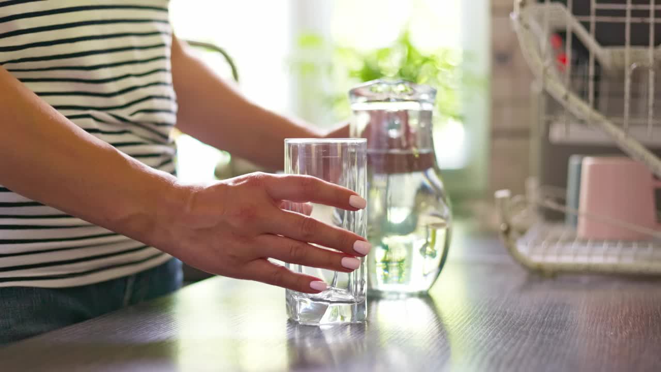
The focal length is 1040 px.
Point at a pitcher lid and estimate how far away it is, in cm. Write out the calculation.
Position in the image: (392, 92)
Opposite edges: (349, 91), (436, 92)
Apparent size = sqrt((436 - 349)**2 + (92 - 91)**2) = 87 px
Real size ~ 8.2 cm
Depth = focal length * real size / apparent size = 1040 * 8.2 / 87 = 98.0 cm
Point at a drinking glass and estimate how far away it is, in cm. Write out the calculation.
Position in the image: (352, 178)
Opposite edges: (330, 139), (331, 322)
Apparent size = sqrt((331 - 330)**2 + (322 - 139)**2) = 183 px
Real size ~ 15.2 cm
Depth = focal length * real size / apparent size = 1040 * 15.2 / 183 = 86.4 cm
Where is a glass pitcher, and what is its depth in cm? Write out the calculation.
Position in the image: (403, 185)
Opposite edges: (391, 82), (412, 292)
Apparent size = sqrt((412 - 391)**2 + (292 - 82)**2) = 211 px
Real size ~ 20.0 cm
Depth = focal length * real size / apparent size = 1040 * 20.0 / 211 = 98.6 cm
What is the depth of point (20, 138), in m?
0.857
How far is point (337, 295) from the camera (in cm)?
87.9
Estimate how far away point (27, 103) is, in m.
0.867
